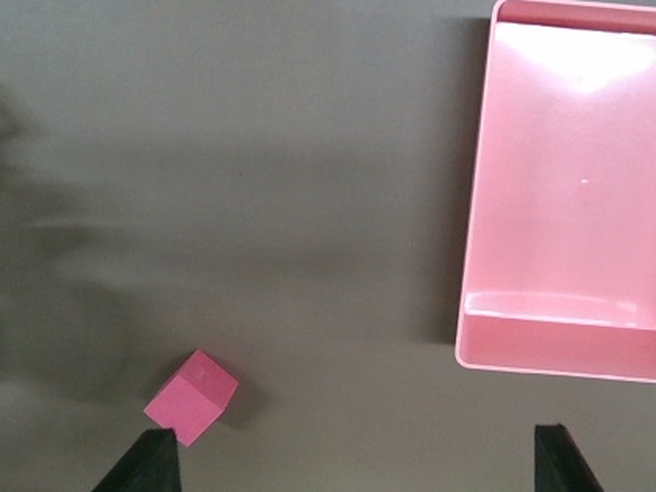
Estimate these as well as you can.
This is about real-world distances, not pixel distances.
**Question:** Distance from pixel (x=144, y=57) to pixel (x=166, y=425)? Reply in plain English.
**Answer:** A straight line from pixel (x=166, y=425) to pixel (x=144, y=57) would be 372 mm long.

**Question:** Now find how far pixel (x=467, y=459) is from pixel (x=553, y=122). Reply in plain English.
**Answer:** The distance from pixel (x=553, y=122) to pixel (x=467, y=459) is 387 mm.

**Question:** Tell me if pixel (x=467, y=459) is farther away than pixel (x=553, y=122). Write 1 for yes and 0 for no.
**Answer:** 1

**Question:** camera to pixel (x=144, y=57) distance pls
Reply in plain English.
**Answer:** Pixel (x=144, y=57) sits 607 mm from the camera.

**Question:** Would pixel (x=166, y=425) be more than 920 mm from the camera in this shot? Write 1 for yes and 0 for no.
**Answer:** 0

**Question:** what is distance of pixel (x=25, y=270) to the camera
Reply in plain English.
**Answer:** Pixel (x=25, y=270) has a depth from the camera of 695 mm.

